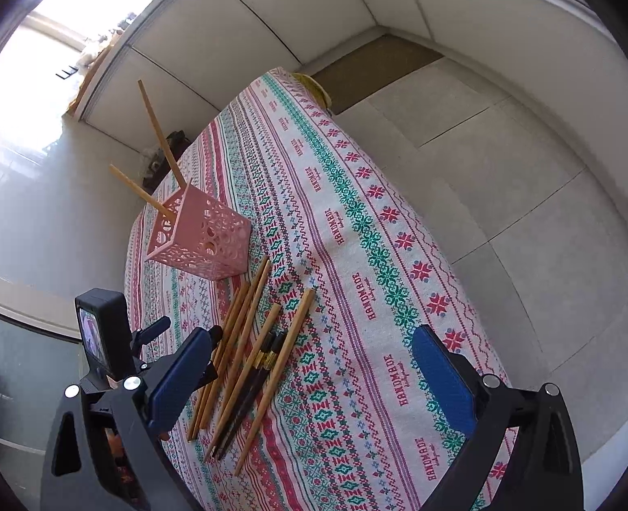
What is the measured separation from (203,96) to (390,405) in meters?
1.168

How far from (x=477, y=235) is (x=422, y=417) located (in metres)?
0.423

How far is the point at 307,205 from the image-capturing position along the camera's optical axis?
262mm

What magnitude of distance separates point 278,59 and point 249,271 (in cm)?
99.5

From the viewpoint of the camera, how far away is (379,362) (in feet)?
0.565

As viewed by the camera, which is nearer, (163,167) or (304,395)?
(304,395)

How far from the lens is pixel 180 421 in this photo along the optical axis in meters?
0.276

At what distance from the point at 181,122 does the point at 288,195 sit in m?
0.988

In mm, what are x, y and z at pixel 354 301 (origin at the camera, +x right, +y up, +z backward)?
(33, -37, -201)

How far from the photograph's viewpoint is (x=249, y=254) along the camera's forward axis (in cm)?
29.1

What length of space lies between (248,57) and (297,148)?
839 mm

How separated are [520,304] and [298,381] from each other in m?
0.432

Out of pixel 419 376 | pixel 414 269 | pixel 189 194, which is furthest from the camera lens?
pixel 189 194

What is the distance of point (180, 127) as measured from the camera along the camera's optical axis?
0.911m

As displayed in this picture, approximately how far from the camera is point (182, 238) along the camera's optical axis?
0.698 feet

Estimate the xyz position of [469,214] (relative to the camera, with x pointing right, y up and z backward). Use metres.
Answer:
(0.330, 0.088, -0.456)

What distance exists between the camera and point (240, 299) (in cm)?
27.1

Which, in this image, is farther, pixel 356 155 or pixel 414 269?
pixel 356 155

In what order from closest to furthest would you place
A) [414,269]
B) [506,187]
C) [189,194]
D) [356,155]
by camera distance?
[414,269] < [189,194] < [356,155] < [506,187]

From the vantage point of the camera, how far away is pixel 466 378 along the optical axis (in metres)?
0.067

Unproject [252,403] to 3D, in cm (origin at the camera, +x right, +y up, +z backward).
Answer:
(-6.4, -15.4, -22.3)

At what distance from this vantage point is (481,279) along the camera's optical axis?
409mm

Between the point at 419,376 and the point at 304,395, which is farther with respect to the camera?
the point at 304,395
